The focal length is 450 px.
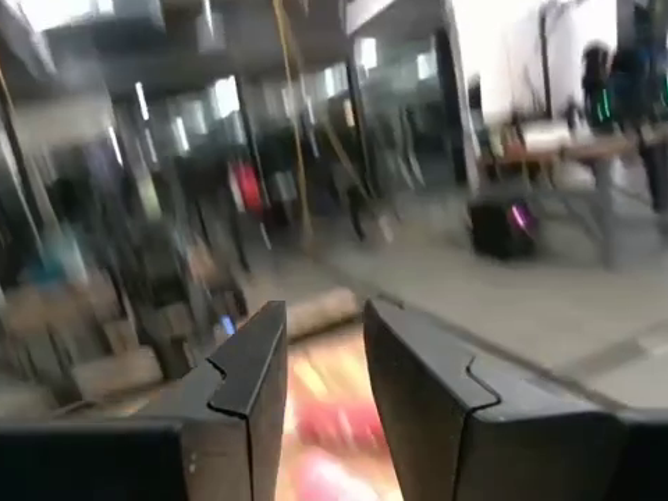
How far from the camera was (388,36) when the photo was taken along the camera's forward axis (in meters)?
4.72

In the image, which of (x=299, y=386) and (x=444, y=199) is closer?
(x=299, y=386)

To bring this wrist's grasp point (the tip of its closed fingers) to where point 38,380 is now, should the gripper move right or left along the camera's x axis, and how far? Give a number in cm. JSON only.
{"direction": "left", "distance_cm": 46.3}

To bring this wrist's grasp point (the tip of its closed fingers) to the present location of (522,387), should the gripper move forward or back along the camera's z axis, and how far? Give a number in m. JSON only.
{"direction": "back", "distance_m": 0.041}

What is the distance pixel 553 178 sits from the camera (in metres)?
3.79

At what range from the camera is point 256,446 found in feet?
0.21

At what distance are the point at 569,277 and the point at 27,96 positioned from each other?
4517 mm

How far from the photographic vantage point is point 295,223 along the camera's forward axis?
5102 mm

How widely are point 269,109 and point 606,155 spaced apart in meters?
3.00

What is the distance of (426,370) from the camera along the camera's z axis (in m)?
0.07

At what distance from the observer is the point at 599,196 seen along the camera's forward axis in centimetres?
350.9

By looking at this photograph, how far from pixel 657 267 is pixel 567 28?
190.6 cm

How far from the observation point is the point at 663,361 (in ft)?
7.07

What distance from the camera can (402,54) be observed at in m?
4.78

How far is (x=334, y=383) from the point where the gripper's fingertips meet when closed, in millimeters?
591

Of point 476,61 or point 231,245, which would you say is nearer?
point 476,61

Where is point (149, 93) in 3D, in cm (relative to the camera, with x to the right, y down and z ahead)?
(-175.1, -148.6, 416.3)

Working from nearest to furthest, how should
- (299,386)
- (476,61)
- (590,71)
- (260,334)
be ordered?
(260,334) → (299,386) → (590,71) → (476,61)

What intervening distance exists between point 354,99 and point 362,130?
331 mm

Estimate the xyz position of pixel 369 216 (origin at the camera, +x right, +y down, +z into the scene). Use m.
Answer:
(0.388, -0.388, 5.255)

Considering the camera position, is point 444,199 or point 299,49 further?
point 444,199

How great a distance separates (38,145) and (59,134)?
0.656 ft

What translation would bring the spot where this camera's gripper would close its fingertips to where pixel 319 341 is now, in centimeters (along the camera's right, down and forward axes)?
(-2.8, 14.5, 71.0)

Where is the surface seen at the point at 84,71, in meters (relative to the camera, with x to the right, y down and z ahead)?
(-2.241, -1.607, 3.870)

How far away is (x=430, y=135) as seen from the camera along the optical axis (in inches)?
199.41

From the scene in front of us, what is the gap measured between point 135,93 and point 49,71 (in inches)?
28.82

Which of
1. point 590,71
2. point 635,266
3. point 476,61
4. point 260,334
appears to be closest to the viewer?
point 260,334
